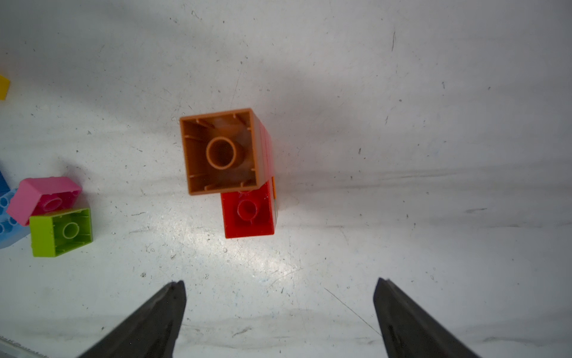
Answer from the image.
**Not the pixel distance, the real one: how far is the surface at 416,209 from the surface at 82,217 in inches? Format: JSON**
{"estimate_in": 11.7}

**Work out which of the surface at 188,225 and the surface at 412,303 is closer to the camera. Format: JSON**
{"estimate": "surface at 412,303"}

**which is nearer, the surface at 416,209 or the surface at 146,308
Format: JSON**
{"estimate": "surface at 146,308"}

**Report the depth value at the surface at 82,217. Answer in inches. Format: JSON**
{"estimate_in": 7.2}

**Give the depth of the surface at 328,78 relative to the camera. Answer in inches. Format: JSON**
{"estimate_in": 6.7}

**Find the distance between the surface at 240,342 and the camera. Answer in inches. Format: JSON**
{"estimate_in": 7.3}

